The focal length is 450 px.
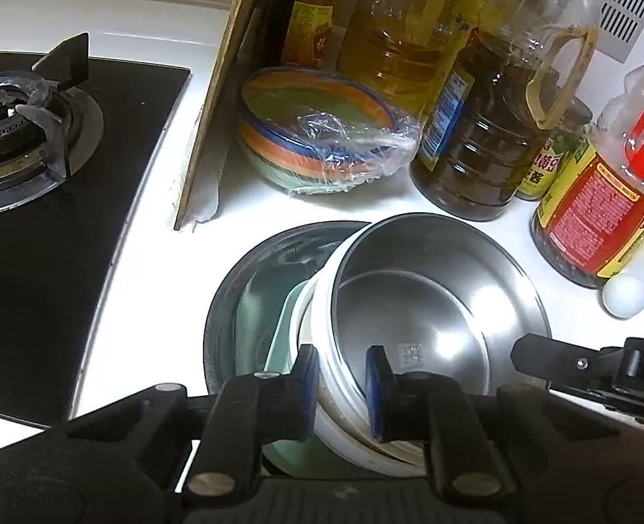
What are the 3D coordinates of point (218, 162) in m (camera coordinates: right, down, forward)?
(-0.083, -0.079, 0.352)

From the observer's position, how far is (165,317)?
27.0 centimetres

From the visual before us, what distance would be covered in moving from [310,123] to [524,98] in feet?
0.602

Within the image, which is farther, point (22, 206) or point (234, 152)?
point (234, 152)

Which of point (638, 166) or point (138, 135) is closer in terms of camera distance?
point (638, 166)

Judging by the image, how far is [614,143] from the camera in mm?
322

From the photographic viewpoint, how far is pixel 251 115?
328mm

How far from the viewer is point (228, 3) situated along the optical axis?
0.503 m

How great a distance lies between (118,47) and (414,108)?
368 millimetres

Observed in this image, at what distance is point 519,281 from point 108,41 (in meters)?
0.548

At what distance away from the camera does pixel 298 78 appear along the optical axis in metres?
0.388

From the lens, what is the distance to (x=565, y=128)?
403mm

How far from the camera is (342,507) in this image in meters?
0.057

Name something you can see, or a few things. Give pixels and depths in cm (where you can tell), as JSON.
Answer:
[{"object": "leaning board", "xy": [241, 60]}, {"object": "red-labelled bottle", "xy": [612, 200], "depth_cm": 33.1}, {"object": "white ball", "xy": [625, 294], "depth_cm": 36.0}]

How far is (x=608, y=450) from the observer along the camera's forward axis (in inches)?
2.39

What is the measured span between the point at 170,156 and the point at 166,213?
0.072m

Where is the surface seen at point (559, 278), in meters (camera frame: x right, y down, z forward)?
(0.232, 0.017, 0.401)

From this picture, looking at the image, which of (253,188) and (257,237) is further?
(253,188)
